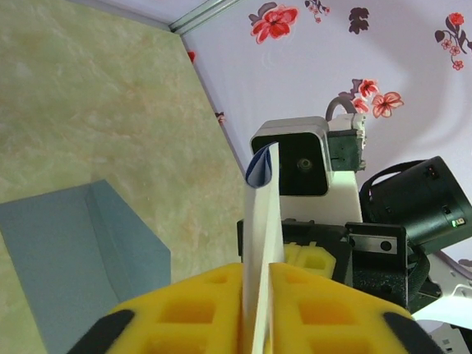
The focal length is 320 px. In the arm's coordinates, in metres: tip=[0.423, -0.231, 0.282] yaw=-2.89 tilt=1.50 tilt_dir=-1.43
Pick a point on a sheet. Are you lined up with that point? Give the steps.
Sheet: pixel (261, 239)
Where the gripper would land if lowered vertically: left of the image
Offset right in the image ≈ -0.017 m, ignoring height (the point only appears right of the landing spot because of the viewpoint)
Offset up in the image ≈ -0.009 m
Image right, in the arm's axes = (cos(yaw), sin(yaw)) = (cos(-2.89), sin(-2.89)) = (-0.969, -0.249)
Image up, in the arm's axes = (-sin(yaw), cos(yaw)) = (0.249, -0.969)
Move = offset right × image right + offset up × image up = -0.017 × (-0.969, -0.249) + (-0.009) × (0.249, -0.969) = (0.014, 0.013) m
New position = tip + move = (0.423, -0.231) + (0.014, 0.013) = (0.437, -0.218) m
Length of the move = √(0.014² + 0.013²) = 0.019 m
Lined up (within 0.02 m)? 0.019 < 0.02, so yes
